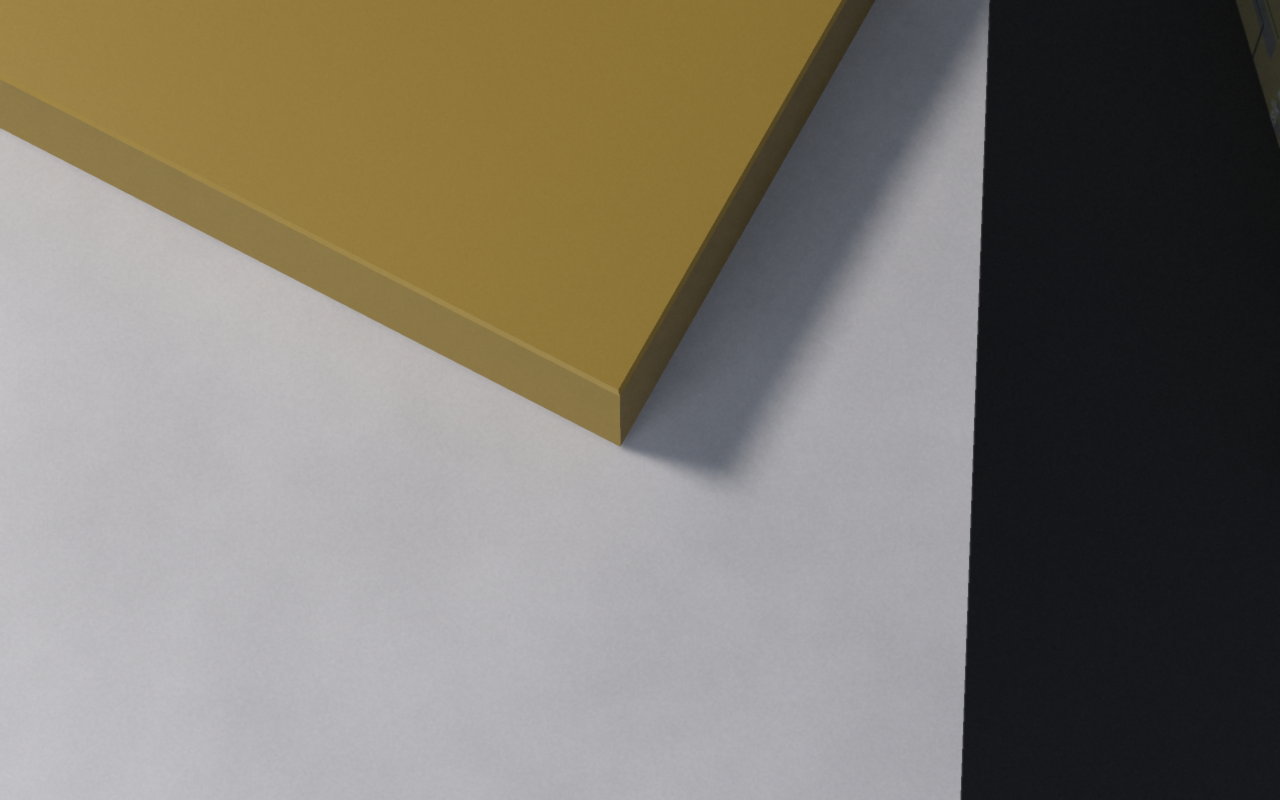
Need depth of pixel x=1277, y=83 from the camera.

Approximately 1.31 m

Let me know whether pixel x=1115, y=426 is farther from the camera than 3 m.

No

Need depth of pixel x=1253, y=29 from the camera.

Approximately 1.32 m

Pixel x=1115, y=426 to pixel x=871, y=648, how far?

Approximately 0.44 m

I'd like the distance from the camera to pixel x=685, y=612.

Approximately 0.86 m

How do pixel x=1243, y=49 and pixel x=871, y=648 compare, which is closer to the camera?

Pixel x=871, y=648

